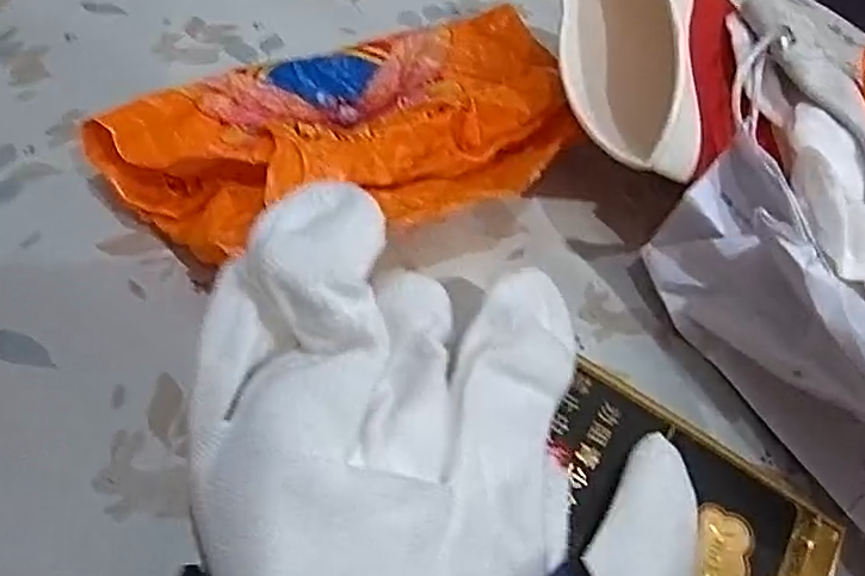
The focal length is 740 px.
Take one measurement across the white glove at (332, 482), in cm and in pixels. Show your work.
Real span ≈ 6.5 cm
Endpoints: (192, 482), (565, 484)
Apparent span = √((565 − 192)² + (484 − 482)²) = 373 px
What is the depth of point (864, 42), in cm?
34.2
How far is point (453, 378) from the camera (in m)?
0.133
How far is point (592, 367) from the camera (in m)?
0.158
